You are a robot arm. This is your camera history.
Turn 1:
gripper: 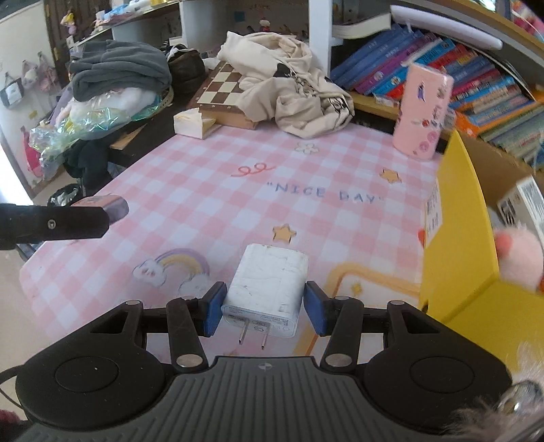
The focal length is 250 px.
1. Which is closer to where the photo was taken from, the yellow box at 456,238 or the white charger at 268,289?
the white charger
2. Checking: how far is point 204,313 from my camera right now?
9.5 centimetres
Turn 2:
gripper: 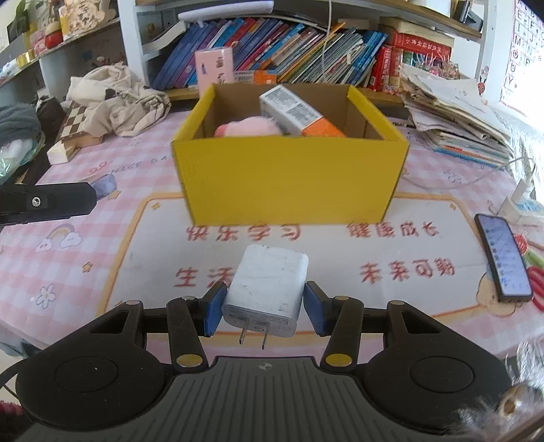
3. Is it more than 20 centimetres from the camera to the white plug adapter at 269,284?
no
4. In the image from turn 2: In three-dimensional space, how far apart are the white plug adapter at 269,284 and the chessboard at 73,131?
63.2 centimetres
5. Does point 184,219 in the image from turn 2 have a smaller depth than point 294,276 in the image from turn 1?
no
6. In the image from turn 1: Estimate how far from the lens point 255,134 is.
42.9 centimetres
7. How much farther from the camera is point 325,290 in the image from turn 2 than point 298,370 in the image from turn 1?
19.2 centimetres
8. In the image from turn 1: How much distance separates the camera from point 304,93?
41.3 centimetres
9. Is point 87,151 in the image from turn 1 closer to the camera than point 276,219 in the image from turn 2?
no
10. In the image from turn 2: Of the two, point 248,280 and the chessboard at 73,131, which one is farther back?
the chessboard at 73,131
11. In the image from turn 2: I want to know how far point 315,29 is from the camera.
49.6 centimetres
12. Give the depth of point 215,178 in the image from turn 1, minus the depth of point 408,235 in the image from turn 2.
5.4 centimetres
